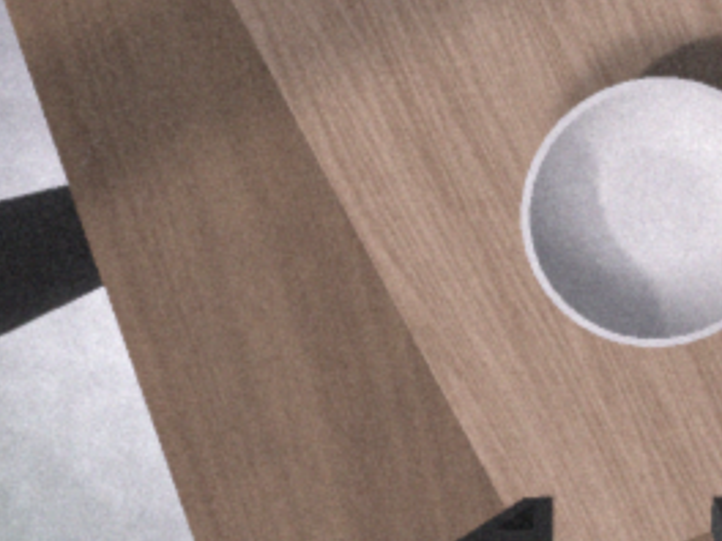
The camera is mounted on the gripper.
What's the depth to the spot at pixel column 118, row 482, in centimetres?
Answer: Approximately 145.7 cm.
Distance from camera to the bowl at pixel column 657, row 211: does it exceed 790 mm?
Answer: Nope.
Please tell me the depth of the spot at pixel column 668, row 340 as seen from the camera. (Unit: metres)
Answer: Its depth is about 0.310 m.
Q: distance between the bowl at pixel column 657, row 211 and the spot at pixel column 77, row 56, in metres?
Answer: Roughly 0.229 m.
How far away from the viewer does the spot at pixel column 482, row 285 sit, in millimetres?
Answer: Looks like 350 mm.
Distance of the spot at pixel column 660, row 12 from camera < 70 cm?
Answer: Yep.
